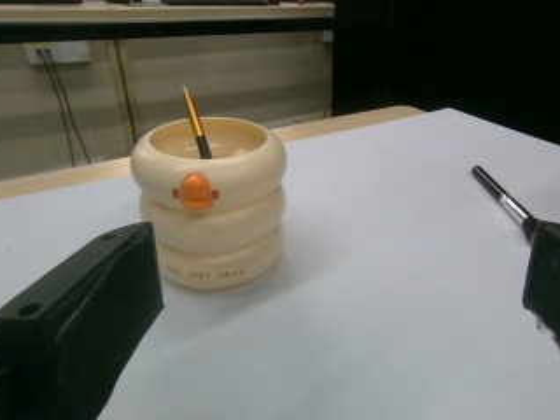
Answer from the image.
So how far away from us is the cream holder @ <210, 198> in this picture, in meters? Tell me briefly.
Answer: From the lens, the cream holder @ <210, 198> is about 0.221 meters away.
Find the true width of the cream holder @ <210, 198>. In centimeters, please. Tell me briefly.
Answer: Measured across, the cream holder @ <210, 198> comes to 9.5 centimeters.
